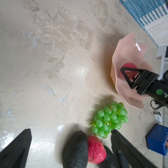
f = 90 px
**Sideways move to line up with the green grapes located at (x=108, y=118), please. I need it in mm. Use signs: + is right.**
+111

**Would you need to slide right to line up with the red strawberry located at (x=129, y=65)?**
Yes.

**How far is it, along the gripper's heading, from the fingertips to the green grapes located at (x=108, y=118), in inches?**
5.3

